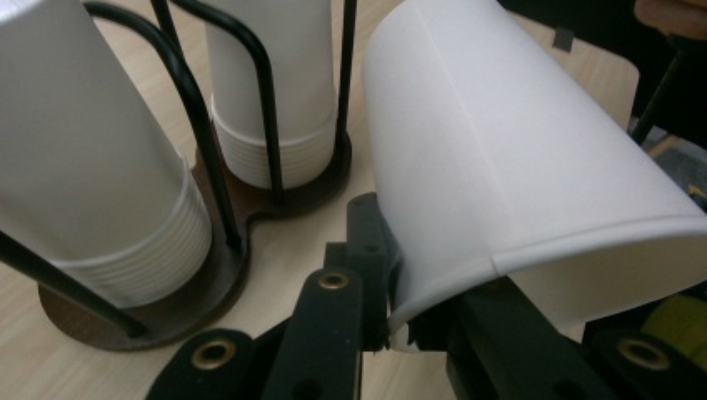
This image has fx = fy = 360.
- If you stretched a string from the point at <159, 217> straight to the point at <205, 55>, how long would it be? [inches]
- About 9 in apart.
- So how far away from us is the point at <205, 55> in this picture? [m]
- 0.32 m, roughly.
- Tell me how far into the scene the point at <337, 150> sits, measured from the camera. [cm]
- Roughly 26 cm from the viewpoint.
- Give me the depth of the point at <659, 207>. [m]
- I'd say 0.06 m.
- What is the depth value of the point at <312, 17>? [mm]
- The point at <312, 17> sits about 160 mm away.
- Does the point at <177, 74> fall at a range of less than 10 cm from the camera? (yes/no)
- No.
